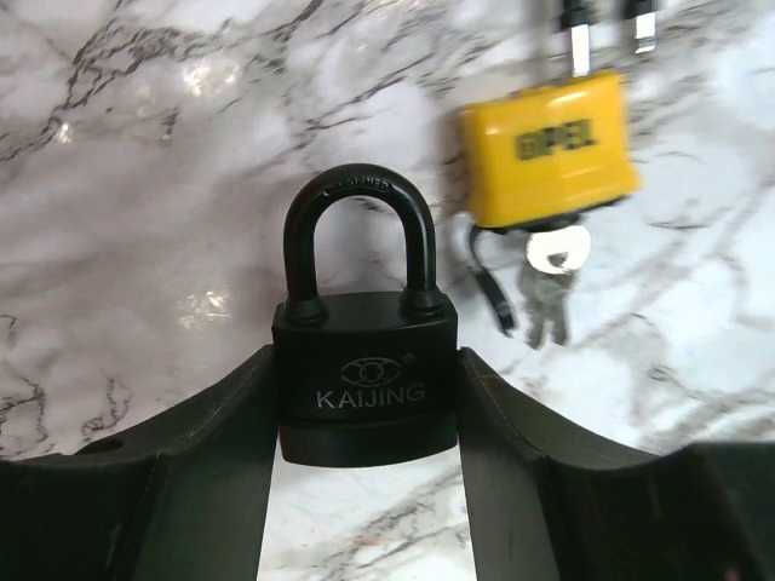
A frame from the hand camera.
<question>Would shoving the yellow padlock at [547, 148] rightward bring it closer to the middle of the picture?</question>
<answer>No.</answer>
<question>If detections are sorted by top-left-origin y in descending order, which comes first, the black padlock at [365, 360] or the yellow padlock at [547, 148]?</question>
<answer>The black padlock.</answer>
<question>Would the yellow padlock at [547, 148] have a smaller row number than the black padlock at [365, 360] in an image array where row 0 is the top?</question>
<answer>Yes.</answer>
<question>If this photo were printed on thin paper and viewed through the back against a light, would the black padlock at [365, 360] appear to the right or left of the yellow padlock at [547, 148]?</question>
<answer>Right.</answer>
